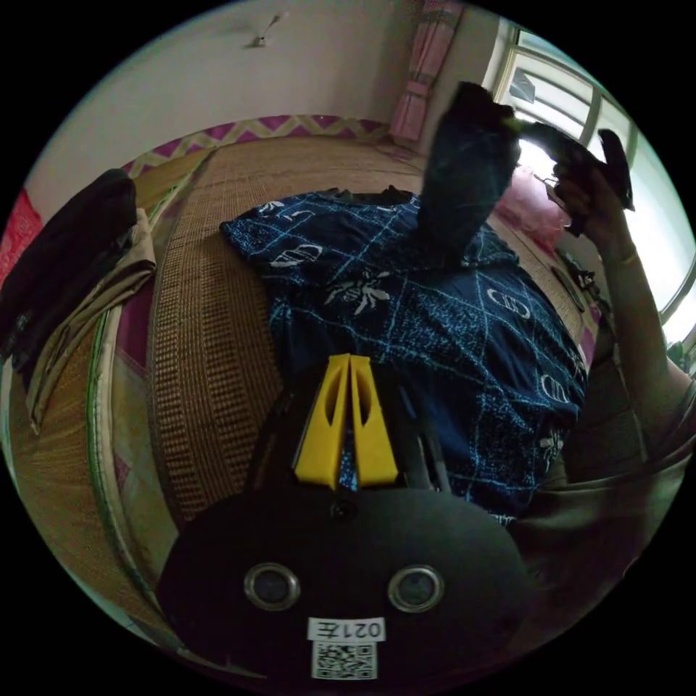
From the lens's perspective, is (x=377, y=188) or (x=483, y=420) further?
(x=377, y=188)

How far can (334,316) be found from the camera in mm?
259

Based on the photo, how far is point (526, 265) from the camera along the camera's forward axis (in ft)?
1.548

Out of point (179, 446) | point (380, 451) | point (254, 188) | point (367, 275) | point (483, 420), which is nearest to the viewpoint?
point (380, 451)

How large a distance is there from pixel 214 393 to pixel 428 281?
350mm

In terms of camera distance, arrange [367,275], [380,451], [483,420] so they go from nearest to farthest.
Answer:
1. [380,451]
2. [483,420]
3. [367,275]

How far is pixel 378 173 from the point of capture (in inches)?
25.38

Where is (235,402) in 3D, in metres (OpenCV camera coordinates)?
(-0.127, 0.052, 0.196)

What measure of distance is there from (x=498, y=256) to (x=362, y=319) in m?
0.418

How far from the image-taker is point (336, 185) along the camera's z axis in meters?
0.504

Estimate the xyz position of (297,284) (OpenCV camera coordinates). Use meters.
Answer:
(-0.075, -0.094, 0.262)

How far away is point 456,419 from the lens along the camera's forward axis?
0.722 ft

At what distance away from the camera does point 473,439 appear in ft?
0.692

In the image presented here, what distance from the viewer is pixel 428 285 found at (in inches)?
12.35

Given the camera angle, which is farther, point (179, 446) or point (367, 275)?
point (367, 275)

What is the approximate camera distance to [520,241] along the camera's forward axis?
588 mm

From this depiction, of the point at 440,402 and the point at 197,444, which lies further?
the point at 440,402

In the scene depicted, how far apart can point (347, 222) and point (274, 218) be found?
145 millimetres

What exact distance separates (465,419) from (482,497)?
4.11 inches

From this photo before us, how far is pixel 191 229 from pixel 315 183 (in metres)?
0.396

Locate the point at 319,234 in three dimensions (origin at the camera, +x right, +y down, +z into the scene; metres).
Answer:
(-0.059, -0.213, 0.325)

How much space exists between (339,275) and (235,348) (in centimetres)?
17.6

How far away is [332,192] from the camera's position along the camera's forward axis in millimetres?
424
